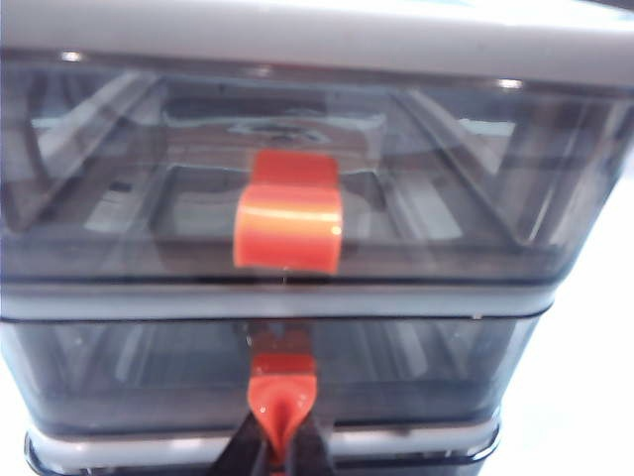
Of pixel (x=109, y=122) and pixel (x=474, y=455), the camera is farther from pixel (x=474, y=455).
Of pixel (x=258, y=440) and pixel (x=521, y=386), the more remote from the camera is pixel (x=521, y=386).
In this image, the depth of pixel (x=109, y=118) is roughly 69 mm.
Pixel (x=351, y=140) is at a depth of 76 mm.
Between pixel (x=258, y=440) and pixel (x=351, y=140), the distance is 56 mm.
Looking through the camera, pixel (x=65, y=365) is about 94 mm away.
